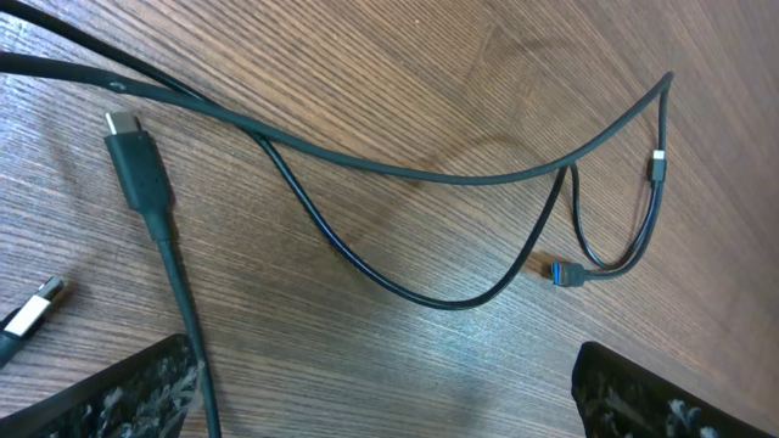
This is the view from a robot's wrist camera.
A point one quarter of the way from the small blue-tipped plug seen at (559, 270) toward the larger dark plug seen at (134, 158) lies on which side of the small blue-tipped plug seen at (559, 270), left or right? Return JSON.

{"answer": "left"}

Supposing the image were spun a quarter turn four times, would the small blue-tipped plug seen at (559, 270) lie to the right or left of the larger dark plug seen at (134, 158)? Return JSON.

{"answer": "right"}

A list sorted from nearest to farthest from the camera puts the larger dark plug seen at (134, 158) before the small blue-tipped plug seen at (559, 270). Is that order wrong or correct? Return JSON.

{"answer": "correct"}

